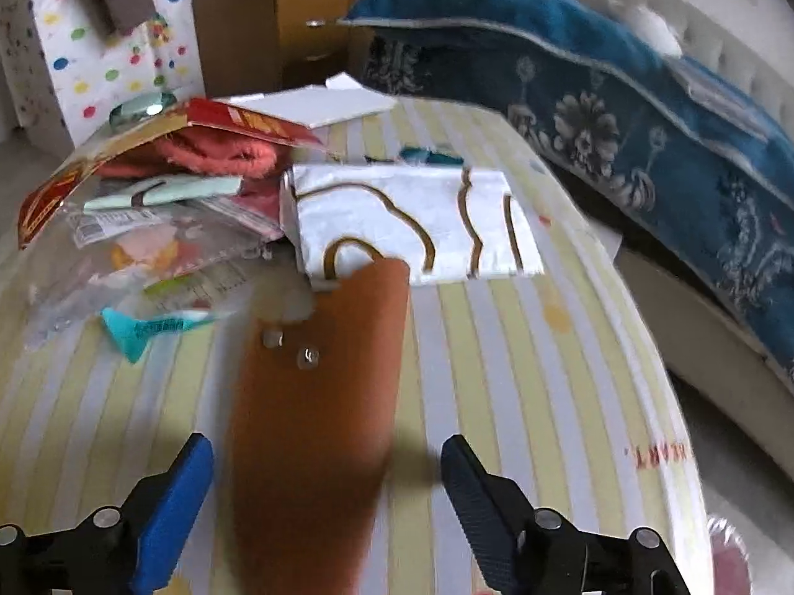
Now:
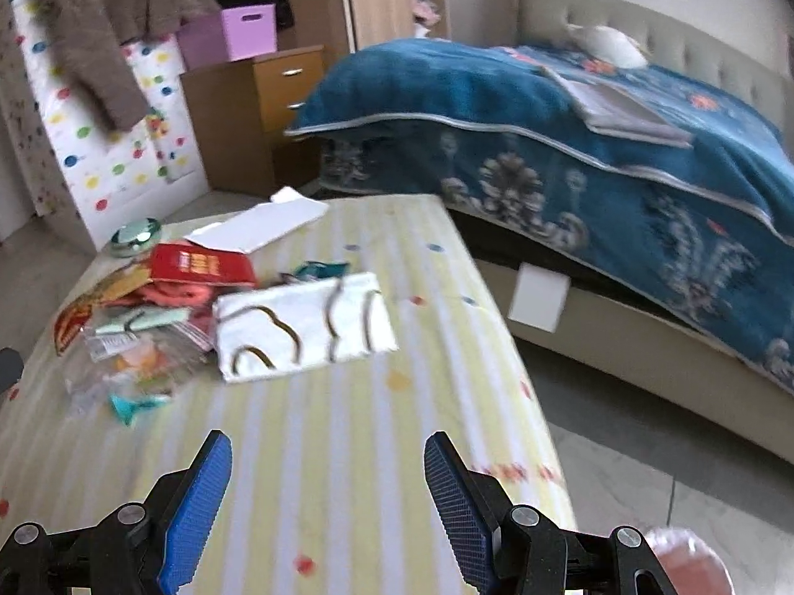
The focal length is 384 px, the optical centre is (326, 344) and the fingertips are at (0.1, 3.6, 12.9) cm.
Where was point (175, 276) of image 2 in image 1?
[227, 123]
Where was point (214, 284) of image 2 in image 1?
[287, 145]
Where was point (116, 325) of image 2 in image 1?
[118, 198]
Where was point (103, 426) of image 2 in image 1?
[89, 360]
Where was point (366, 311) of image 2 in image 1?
[508, 217]
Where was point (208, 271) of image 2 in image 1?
[270, 131]
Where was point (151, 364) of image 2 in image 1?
[171, 261]
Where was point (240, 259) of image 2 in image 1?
[305, 131]
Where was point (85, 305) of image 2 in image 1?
[71, 170]
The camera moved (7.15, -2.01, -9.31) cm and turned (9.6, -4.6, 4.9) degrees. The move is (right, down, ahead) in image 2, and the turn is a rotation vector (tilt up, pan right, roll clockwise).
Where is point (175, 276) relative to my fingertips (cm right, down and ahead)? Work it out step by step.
Match in image 1: (227, 123)
Lens distortion: large, but it has little effect on this depth
With the camera's turn undone = (227, 123) rotated by (-9.6, 4.6, -4.9) degrees = (251, 212)
Shift in x = 251 - 175 = 76 px
Pixels from centre = 251 - 326 = -75 px
Depth = (focal length · move right - pixels from centre · move ahead) / shift = (384 · 7.15 - (-75) · (-9.31)) / 76 = (2745.6 - 698.25) / 76 = 2047.35 / 76 = 26.9 cm
Right of the camera ≈ -11.4 cm
Down from the camera ≈ -5.2 cm
From the fingertips = (right, down, depth) - fingertips = (-11.4, -5.2, 26.9) - (0.1, 3.6, 12.9) = (-11.5, -8.8, 14.0) cm
Between the fingers? no
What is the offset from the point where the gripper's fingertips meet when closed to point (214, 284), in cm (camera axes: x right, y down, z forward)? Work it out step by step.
Match in image 1: (287, 145)
Lens distortion: large, but it has little effect on this depth
With the camera's turn undone = (287, 145) rotated by (-9.6, 4.6, -4.9) degrees = (307, 224)
Shift in x = 307 - 214 = 93 px
Pixels from centre = 307 - 326 = -19 px
Depth = (focal length · move right - pixels from centre · move ahead) / shift = (384 · 7.15 - (-19) · (-9.31)) / 93 = (2745.6 - 176.89) / 93 = 2568.71 / 93 = 27.6 cm
Right of the camera ≈ -8.4 cm
Down from the camera ≈ -4.5 cm
From the fingertips = (right, down, depth) - fingertips = (-8.4, -4.5, 27.6) - (0.1, 3.6, 12.9) = (-8.5, -8.1, 14.7) cm
Between the fingers? no
